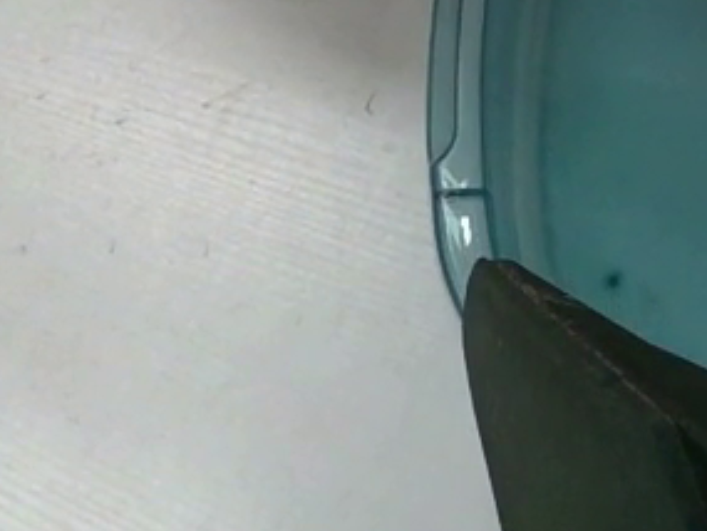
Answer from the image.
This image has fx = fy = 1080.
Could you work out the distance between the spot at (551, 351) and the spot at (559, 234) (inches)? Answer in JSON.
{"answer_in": 12.0}
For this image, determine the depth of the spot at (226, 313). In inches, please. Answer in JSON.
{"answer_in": 16.6}
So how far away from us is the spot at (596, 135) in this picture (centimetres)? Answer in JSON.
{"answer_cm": 41.8}
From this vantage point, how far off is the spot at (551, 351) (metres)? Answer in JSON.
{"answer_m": 0.116}
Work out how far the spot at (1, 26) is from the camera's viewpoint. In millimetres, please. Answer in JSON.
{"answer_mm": 441}
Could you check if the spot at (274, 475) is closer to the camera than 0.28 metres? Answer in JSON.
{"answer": false}
